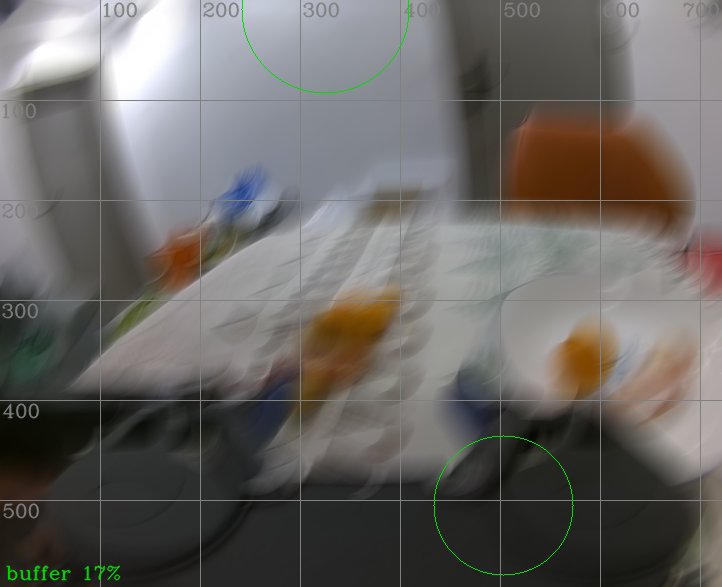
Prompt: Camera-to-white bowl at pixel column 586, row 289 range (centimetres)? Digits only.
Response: 24.1

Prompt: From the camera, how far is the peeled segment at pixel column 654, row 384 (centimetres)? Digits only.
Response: 15.0

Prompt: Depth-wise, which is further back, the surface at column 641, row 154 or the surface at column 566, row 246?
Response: surface at column 641, row 154

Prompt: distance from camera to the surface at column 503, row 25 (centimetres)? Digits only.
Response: 110.4

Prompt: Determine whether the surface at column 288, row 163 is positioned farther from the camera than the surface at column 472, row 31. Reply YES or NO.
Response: YES.

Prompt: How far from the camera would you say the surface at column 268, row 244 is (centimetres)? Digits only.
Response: 53.7

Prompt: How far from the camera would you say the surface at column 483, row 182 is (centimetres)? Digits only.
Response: 155.9

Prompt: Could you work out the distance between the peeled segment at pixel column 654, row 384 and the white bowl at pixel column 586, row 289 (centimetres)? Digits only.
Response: 11.0

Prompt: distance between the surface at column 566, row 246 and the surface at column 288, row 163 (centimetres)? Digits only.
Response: 177.1

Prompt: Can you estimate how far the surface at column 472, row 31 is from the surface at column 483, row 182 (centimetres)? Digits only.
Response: 78.7

